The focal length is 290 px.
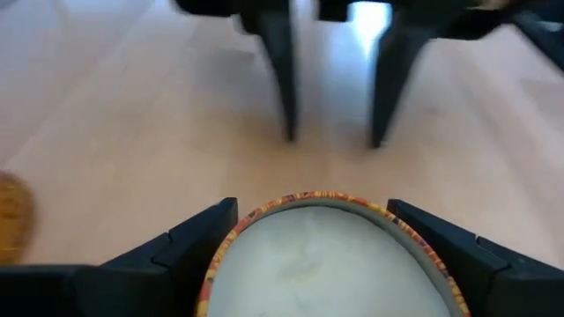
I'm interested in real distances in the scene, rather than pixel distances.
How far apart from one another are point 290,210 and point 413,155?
0.095 m

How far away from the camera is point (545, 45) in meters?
0.242

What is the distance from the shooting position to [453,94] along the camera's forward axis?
18.7 cm

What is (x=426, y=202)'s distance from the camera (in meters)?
0.130

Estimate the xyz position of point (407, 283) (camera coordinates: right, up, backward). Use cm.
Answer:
(3.1, -3.1, -7.2)

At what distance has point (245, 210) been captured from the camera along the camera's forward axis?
119 millimetres

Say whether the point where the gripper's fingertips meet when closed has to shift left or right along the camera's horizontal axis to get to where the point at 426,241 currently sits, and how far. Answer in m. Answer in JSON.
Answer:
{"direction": "right", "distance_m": 0.030}

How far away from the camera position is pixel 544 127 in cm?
17.3

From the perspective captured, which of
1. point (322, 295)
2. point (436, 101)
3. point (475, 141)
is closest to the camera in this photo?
point (322, 295)

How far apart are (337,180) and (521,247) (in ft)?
0.266

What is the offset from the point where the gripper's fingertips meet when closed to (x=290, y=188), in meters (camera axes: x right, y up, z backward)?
(-0.008, 0.007, -0.018)

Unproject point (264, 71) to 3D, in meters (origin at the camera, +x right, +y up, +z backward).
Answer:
(-0.013, 0.058, -0.184)

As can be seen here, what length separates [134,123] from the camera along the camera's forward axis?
0.145 m

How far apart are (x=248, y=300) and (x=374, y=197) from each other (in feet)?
0.260

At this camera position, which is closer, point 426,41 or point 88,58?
point 426,41

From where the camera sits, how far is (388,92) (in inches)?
5.39

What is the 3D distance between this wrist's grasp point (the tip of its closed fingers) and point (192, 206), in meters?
0.049

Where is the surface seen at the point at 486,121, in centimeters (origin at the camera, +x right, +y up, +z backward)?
(12.3, 2.5, -17.2)

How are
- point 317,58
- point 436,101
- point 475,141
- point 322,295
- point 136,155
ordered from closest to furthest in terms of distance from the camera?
point 322,295 < point 136,155 < point 475,141 < point 436,101 < point 317,58

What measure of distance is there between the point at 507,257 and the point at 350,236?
35mm

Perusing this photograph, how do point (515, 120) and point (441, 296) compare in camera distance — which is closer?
point (441, 296)

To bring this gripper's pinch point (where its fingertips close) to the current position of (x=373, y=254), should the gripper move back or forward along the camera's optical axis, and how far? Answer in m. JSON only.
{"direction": "back", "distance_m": 0.033}

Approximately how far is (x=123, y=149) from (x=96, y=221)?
0.124ft

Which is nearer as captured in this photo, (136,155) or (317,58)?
(136,155)

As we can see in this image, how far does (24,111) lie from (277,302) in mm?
161

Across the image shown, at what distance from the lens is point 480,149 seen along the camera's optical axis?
15.5cm

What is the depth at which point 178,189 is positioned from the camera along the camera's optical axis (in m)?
0.122
